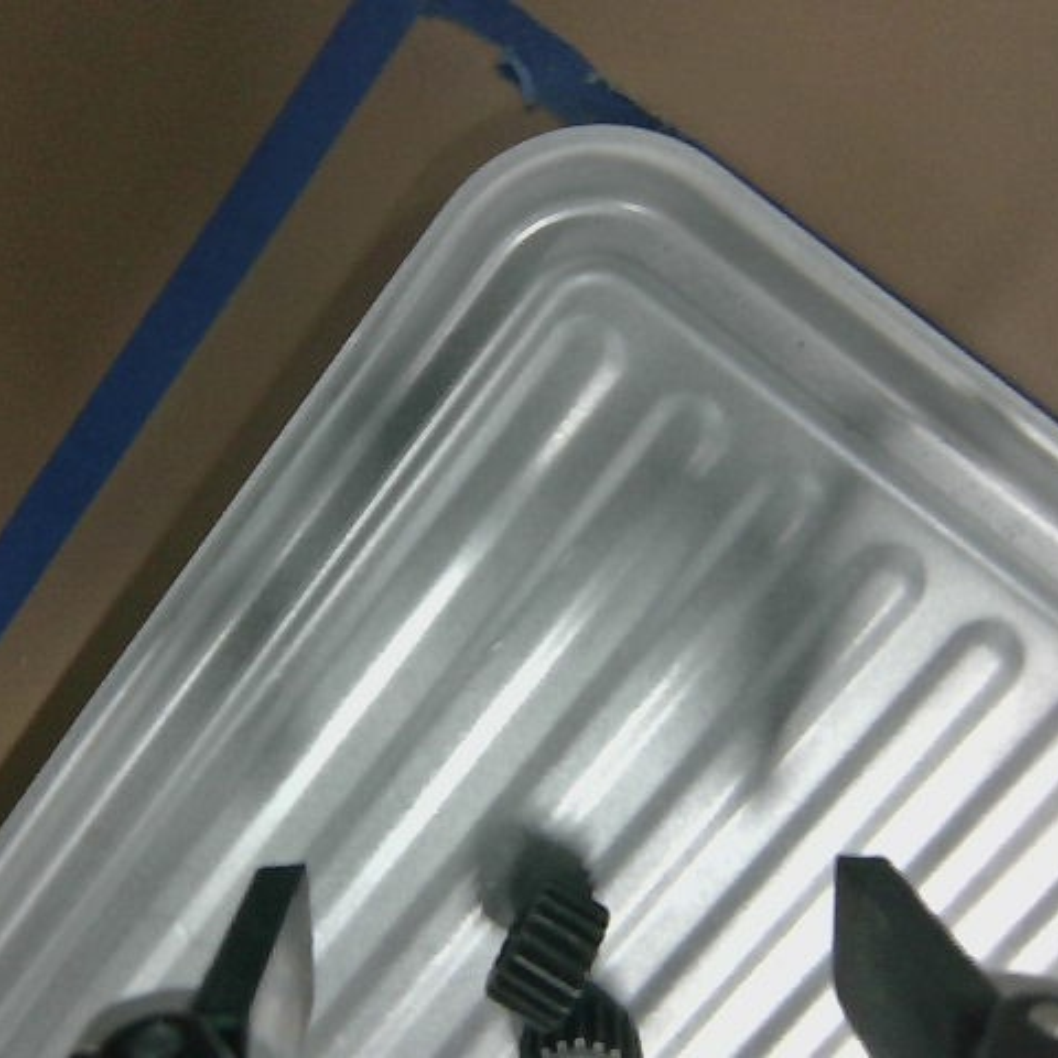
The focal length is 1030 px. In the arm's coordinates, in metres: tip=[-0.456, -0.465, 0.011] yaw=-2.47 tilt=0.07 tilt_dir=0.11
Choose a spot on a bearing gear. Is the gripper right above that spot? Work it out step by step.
Bearing gear: at (547, 953)
Where the gripper would land: (566, 874)
Gap right in the picture ≈ -0.004 m
Gap up in the picture ≈ -0.010 m
Picture right, in the arm's axes = (cos(yaw), sin(yaw)) = (cos(-2.47), sin(-2.47)) = (-0.783, -0.622)
Picture up, in the arm's axes = (-sin(yaw), cos(yaw)) = (0.622, -0.783)
Move = gap right × picture right + gap up × picture up = -0.004 × (-0.783, -0.622) + (-0.010) × (0.622, -0.783) = (-0.003, 0.010) m
New position = tip + move = (-0.456, -0.465) + (-0.003, 0.010) = (-0.459, -0.455) m
Length of the move = √((-0.003)² + 0.010²) = 0.010 m
Lined up (within 0.02 m)? 0.010 < 0.02, so yes
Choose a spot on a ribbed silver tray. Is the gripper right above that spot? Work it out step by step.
Ribbed silver tray: at (622, 439)
Where the gripper would land: (566, 874)
Gap right in the picture ≈ 0.010 m
Gap up in the picture ≈ 0.071 m
Picture right, in the arm's axes = (cos(yaw), sin(yaw)) = (cos(-2.47), sin(-2.47)) = (-0.783, -0.622)
Picture up, in the arm's axes = (-sin(yaw), cos(yaw)) = (0.622, -0.783)
Move = gap right × picture right + gap up × picture up = 0.010 × (-0.783, -0.622) + 0.071 × (0.622, -0.783) = (0.036, -0.062) m
New position = tip + move = (-0.456, -0.465) + (0.036, -0.062) = (-0.420, -0.527) m
Length of the move = √(0.036² + (-0.062)²) = 0.072 m
Lined up (within 0.02 m)? 0.072 ≥ 0.02, so no
